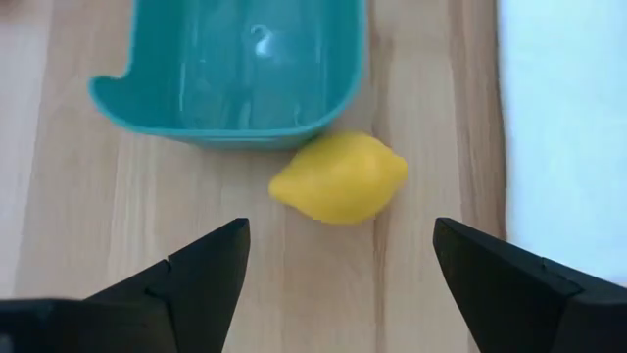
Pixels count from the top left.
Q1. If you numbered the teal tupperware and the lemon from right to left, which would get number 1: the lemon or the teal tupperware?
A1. the lemon

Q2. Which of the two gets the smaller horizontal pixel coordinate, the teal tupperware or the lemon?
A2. the teal tupperware

